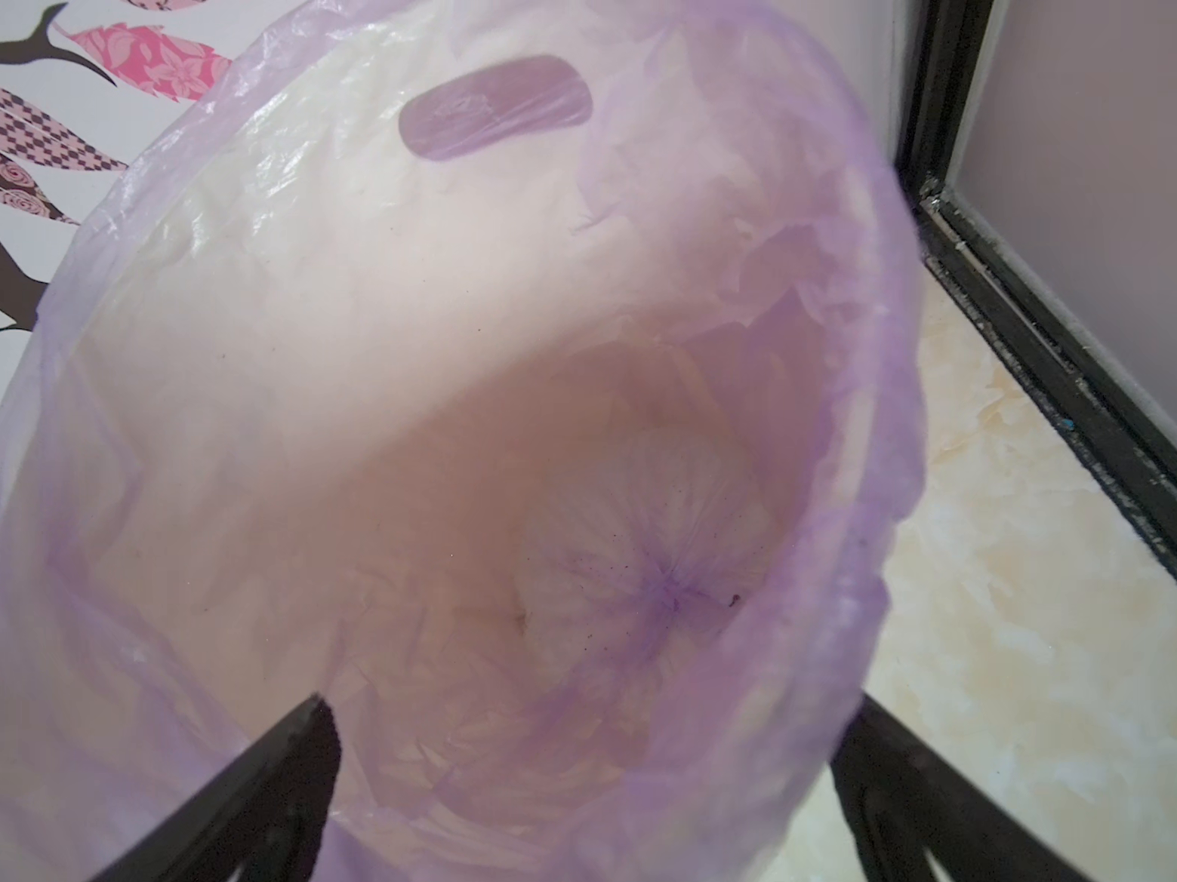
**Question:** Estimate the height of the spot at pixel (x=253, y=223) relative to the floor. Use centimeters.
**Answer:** 28.7

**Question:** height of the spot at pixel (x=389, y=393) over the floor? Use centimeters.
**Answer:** 20.8

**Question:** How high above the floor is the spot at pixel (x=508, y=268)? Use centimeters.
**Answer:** 21.6

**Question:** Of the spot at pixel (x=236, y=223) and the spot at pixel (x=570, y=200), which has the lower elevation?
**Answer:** spot at pixel (x=570, y=200)

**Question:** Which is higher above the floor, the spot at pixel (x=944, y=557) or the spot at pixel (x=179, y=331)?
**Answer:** spot at pixel (x=179, y=331)

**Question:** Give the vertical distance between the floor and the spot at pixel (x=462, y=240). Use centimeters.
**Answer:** 23.5

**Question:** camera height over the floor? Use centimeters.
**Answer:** 37.2

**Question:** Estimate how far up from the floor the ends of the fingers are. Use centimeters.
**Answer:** 27.4

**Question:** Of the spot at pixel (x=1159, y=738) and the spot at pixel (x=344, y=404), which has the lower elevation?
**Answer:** spot at pixel (x=1159, y=738)

